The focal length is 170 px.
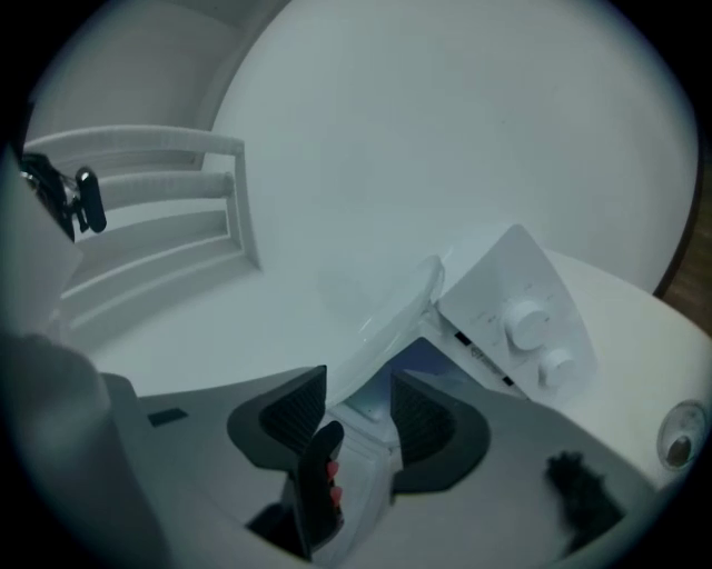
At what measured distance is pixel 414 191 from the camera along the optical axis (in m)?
0.441

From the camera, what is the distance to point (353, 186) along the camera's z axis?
504mm

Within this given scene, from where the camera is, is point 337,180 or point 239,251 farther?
point 239,251

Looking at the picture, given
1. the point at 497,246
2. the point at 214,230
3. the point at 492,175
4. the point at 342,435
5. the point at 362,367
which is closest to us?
the point at 497,246

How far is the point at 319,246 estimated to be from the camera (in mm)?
634

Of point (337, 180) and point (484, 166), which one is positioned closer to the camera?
point (484, 166)

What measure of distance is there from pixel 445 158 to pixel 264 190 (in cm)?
73.9

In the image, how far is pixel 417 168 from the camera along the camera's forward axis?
41.3cm

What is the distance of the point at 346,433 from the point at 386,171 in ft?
2.266

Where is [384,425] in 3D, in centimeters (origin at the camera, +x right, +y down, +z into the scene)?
(6.1, 34.9, 34.3)

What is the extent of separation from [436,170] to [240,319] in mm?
872

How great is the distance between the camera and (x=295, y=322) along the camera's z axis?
2.439ft

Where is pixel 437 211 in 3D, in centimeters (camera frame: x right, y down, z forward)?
(22.4, -21.0, 43.5)

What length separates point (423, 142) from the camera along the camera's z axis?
1.243ft

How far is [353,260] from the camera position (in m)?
0.597

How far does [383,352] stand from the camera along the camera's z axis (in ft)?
0.685

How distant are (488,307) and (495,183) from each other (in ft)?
1.507
